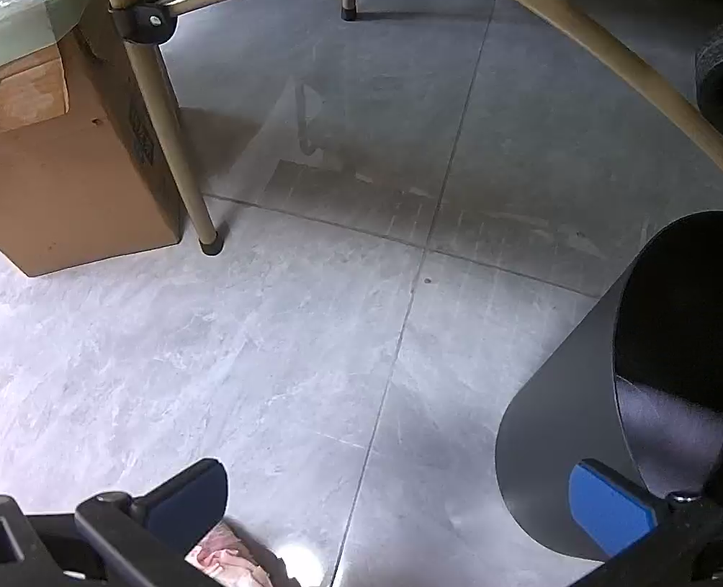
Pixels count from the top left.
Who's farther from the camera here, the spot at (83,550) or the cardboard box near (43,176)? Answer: the cardboard box near (43,176)
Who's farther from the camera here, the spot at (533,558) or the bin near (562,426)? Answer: the spot at (533,558)
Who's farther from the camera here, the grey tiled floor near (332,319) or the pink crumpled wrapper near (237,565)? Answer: the grey tiled floor
